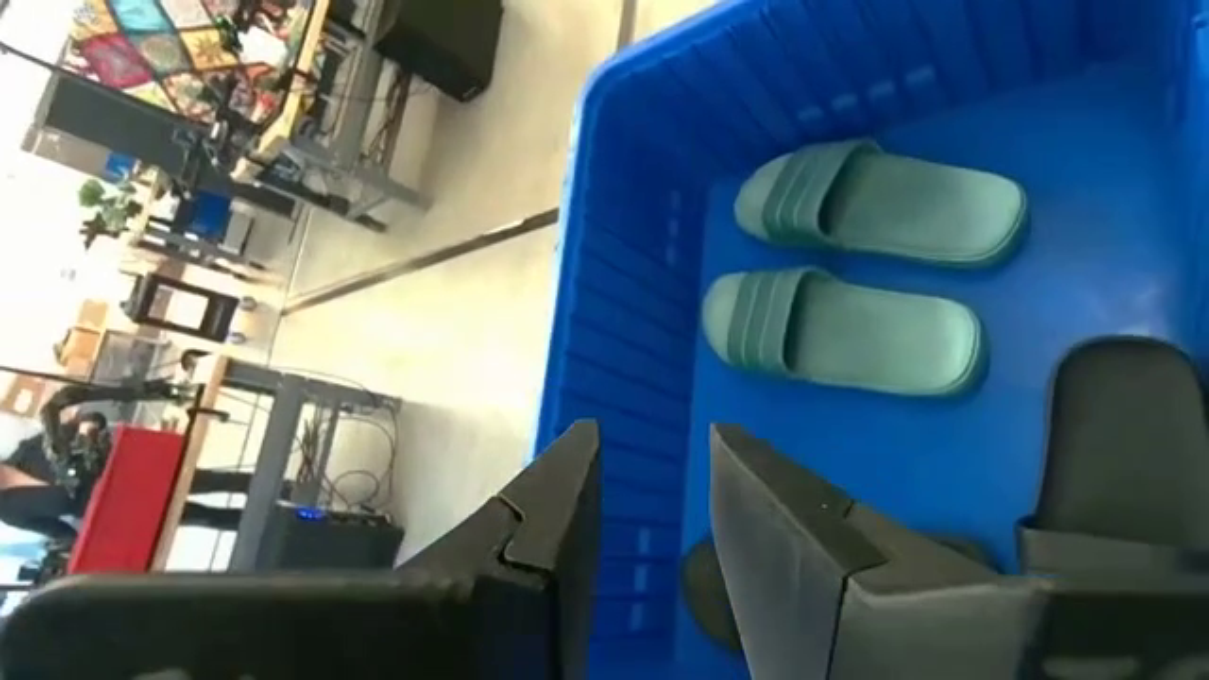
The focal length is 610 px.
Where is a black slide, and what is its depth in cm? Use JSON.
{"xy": [1123, 507], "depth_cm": 38.8}
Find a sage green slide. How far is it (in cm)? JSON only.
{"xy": [851, 197], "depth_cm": 55.6}
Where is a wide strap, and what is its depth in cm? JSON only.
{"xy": [803, 186], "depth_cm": 56.9}
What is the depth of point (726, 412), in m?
0.62
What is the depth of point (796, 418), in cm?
56.6
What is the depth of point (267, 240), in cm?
584.0
